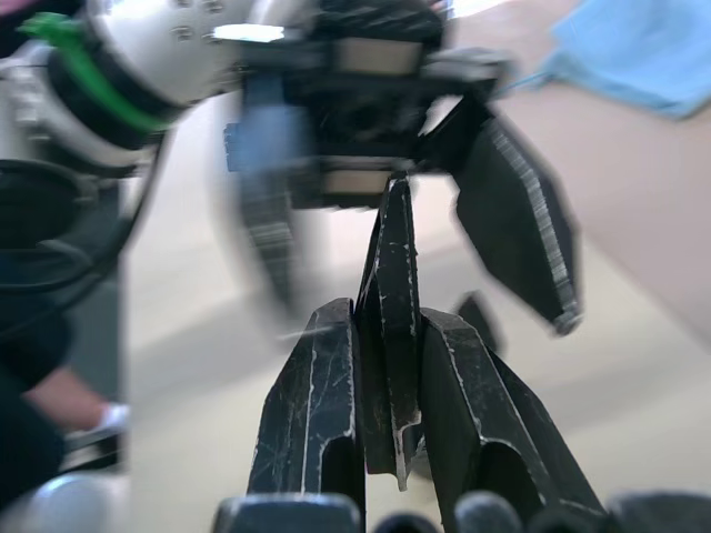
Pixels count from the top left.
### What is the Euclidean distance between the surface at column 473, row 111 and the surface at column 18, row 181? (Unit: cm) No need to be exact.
23 centimetres.

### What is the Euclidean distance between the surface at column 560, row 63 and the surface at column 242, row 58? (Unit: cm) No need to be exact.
51 centimetres.

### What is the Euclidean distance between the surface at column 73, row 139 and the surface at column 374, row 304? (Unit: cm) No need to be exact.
21 centimetres.

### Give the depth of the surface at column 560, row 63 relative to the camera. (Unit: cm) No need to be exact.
50 centimetres.

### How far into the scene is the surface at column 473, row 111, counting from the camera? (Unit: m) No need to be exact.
0.13 metres.

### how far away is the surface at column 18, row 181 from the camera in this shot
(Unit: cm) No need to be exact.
22 centimetres.

